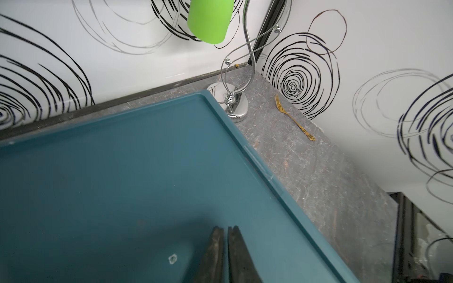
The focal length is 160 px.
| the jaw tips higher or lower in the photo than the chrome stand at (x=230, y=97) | Lower. |
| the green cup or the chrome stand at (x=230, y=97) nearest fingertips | The green cup. |
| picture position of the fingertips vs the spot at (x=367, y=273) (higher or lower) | Higher. |
